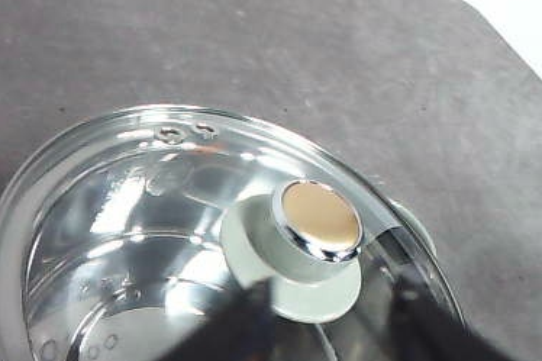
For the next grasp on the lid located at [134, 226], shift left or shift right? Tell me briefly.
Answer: The lid located at [134, 226]? left.
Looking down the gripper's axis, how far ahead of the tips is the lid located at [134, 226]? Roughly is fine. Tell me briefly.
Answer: 21 cm along the approach axis.
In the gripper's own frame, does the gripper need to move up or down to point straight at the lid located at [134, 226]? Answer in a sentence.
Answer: The gripper should go down.
